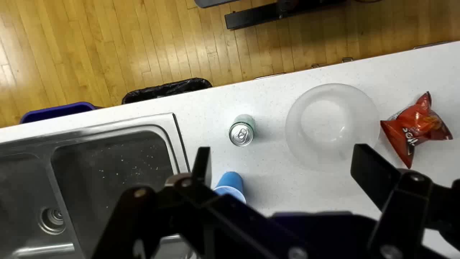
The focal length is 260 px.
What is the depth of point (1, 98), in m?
1.689
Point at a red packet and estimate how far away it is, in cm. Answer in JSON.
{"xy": [419, 126], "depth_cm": 58.7}
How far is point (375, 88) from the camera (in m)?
0.625
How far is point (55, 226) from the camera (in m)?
0.890
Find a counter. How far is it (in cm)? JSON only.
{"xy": [270, 158], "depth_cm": 69.3}
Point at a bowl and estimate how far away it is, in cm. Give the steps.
Pixel: (330, 123)
Opposite edges: (327, 84), (336, 162)
Size in the image = √((336 − 327)² + (162 − 84)²) = 79 px
Physical size ≈ 18.9 cm
Distance from the camera = focal length × physical size ÷ size in the image = 260 × 18.9 ÷ 79 = 62.2 cm
